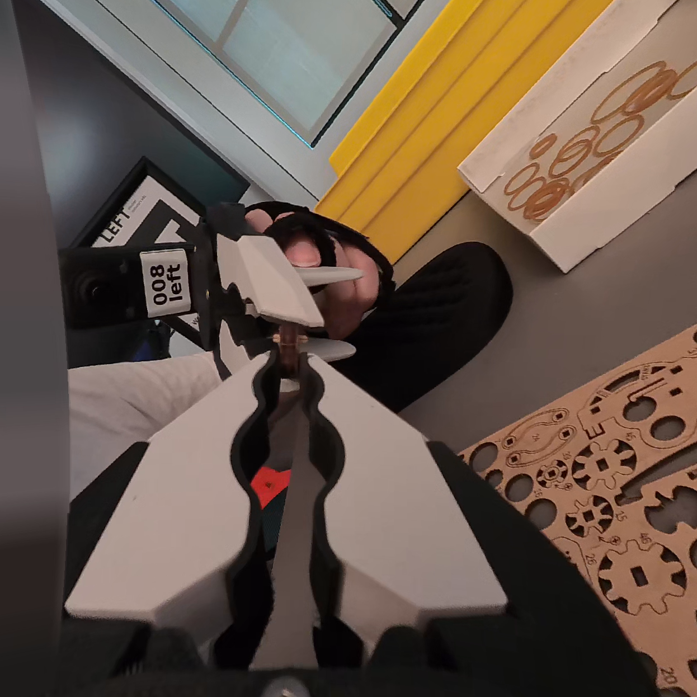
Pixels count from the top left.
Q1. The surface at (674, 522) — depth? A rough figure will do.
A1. about 6 inches

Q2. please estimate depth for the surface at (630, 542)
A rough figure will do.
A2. about 6 inches

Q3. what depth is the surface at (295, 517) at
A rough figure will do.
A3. about 13 inches

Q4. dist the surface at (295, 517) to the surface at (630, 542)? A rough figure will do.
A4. about 9 inches

